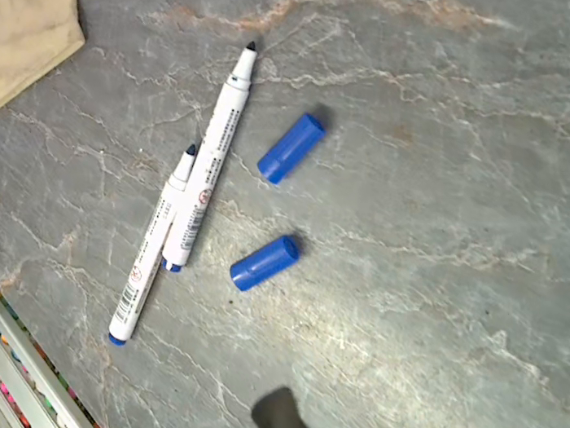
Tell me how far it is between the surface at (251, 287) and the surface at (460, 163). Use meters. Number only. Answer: 0.108
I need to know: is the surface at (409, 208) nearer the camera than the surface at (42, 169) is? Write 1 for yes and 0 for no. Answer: 1
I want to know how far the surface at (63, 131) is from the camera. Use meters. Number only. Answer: 0.350
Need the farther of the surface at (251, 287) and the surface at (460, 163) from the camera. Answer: surface at (251, 287)
